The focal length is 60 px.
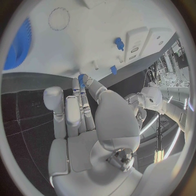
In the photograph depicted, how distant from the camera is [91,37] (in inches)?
2.59

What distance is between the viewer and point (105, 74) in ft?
0.773

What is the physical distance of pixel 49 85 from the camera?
0.413 feet

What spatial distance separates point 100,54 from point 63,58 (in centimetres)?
7.8

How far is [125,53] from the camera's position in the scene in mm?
126

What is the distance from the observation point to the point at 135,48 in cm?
10.3

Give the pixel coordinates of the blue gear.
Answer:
[17, 45]

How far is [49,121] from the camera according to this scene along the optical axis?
44.4cm

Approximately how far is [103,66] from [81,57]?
8.7 centimetres

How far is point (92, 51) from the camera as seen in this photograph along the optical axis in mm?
93

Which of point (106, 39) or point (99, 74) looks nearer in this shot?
point (106, 39)

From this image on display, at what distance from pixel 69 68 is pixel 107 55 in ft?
0.316

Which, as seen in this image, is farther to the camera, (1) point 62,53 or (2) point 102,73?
(2) point 102,73

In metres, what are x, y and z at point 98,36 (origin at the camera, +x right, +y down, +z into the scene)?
(0.003, -0.078, 0.067)

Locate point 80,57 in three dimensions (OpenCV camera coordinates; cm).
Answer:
(-3.2, -6.4, 9.6)

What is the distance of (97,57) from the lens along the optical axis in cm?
11.6

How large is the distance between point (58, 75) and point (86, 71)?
80 millimetres

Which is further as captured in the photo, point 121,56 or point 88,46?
point 121,56
